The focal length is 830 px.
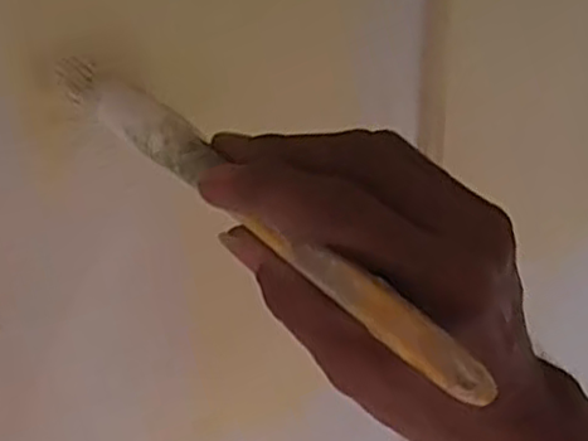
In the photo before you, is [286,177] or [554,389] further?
[554,389]

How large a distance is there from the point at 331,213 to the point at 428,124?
26.7 cm

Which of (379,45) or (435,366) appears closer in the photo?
(435,366)

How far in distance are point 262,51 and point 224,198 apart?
21.7 cm

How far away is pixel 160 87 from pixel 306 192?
0.237 m

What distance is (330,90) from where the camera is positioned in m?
0.463

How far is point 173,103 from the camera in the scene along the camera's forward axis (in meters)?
0.466

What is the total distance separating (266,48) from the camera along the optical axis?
459 mm

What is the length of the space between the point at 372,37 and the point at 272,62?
0.057 meters

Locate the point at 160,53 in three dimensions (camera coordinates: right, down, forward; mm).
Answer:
(-75, -94, 465)

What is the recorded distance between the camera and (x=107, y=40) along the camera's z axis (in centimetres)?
47.5

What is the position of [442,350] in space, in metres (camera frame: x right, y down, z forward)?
(0.039, 0.034, 0.215)

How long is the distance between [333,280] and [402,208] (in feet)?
0.112

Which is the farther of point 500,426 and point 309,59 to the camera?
point 309,59

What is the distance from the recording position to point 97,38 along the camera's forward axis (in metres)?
0.478

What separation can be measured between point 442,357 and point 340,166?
0.239ft

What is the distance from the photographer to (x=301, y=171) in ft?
0.844

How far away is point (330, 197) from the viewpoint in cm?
25.1

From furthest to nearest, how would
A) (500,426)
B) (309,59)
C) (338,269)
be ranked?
(309,59) > (500,426) > (338,269)

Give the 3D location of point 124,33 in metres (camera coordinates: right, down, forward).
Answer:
(-0.097, -0.107, 0.474)

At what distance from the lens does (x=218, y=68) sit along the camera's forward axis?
1.516 feet

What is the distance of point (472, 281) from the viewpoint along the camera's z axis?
0.796 ft

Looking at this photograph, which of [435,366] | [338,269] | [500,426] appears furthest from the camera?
[500,426]
